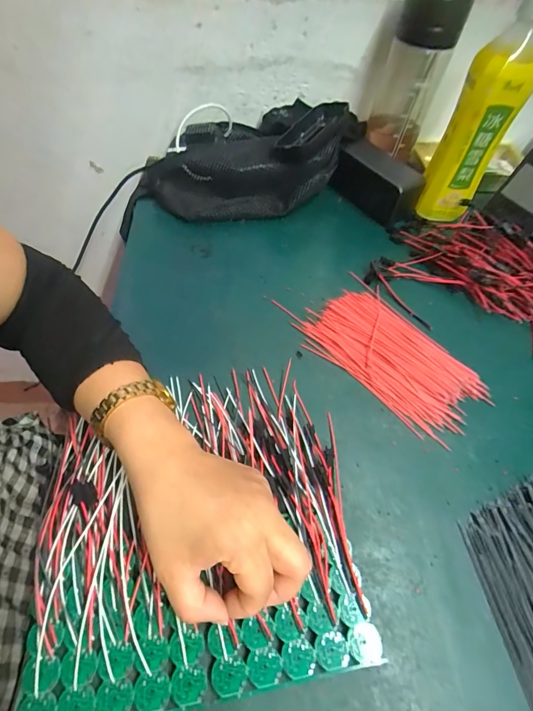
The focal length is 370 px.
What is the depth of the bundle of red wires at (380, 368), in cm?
36.8
